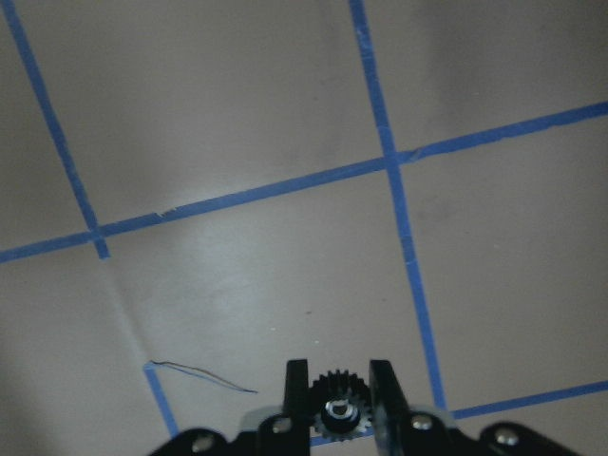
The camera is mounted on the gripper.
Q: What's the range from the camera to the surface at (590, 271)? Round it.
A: 36 centimeters
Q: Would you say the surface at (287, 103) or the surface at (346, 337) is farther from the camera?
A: the surface at (346, 337)
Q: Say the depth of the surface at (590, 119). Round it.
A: 33 centimeters
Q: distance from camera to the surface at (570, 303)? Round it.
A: 37 centimeters
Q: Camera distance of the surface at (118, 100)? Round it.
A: 33 centimeters
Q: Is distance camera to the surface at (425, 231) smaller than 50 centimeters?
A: yes
